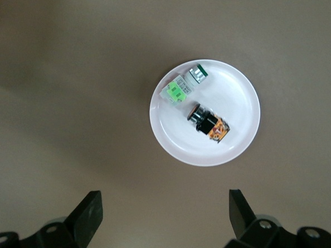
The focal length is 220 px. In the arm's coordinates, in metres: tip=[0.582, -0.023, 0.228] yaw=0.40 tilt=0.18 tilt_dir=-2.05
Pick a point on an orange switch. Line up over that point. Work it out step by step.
Orange switch: pixel (209, 123)
Spot straight below the gripper: (190, 119)
Offset right in the image: about 0.034 m
Offset up in the image: about 0.002 m
Image right, in the arm's axes = (cos(yaw), sin(yaw)) = (cos(0.40), sin(0.40)) = (0.921, 0.389)
Image up, in the arm's axes = (-sin(yaw), cos(yaw)) = (-0.389, 0.921)
Move = offset right * image right + offset up * image up = 0.034 * (0.921, 0.389) + 0.002 * (-0.389, 0.921) = (0.031, 0.015) m
Goal = tip + move = (0.582, -0.023) + (0.031, 0.015) = (0.613, -0.008) m
Distance to move = sqrt(0.031^2 + 0.015^2) = 0.034 m
Lined up before moving (within 0.02 m)? 0.034 >= 0.02, so no
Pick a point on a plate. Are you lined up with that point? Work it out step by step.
Plate: pixel (237, 142)
Spot straight below the gripper: (190, 119)
Offset right in the image: about 0.084 m
Offset up in the image: about -0.038 m
Image right, in the arm's axes = (cos(yaw), sin(yaw)) = (cos(0.40), sin(0.40)) = (0.921, 0.389)
Image up, in the arm's axes = (-sin(yaw), cos(yaw)) = (-0.389, 0.921)
Move = offset right * image right + offset up * image up = 0.084 * (0.921, 0.389) + (-0.038) * (-0.389, 0.921) = (0.092, -0.002) m
Goal = tip + move = (0.582, -0.023) + (0.092, -0.002) = (0.674, -0.025) m
Distance to move = sqrt(0.092^2 + (-0.002)^2) = 0.092 m
Lined up (within 0.02 m)? 0.092 >= 0.02, so no
